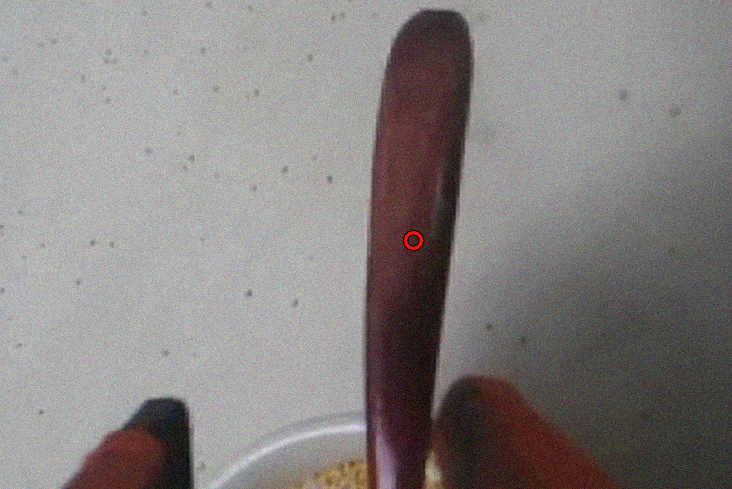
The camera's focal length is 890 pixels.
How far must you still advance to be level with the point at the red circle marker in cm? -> 1.7 cm
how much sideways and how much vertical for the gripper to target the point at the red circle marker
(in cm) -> right 1.3 cm; up 2.6 cm
